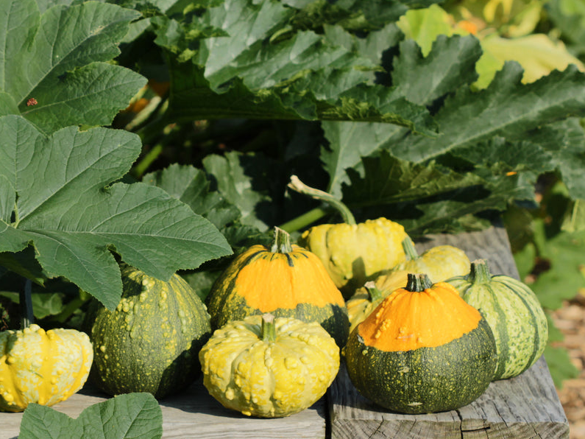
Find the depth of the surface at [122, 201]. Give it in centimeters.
84.5 cm.
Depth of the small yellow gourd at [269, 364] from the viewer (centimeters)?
That's 86.3 cm.
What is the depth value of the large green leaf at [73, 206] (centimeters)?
I'd say 84.2 cm.
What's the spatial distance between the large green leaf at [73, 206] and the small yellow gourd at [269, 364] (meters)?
I get 0.148 m.
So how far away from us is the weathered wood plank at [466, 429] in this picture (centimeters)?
85.7 cm or so.
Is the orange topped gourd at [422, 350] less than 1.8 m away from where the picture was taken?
Yes.
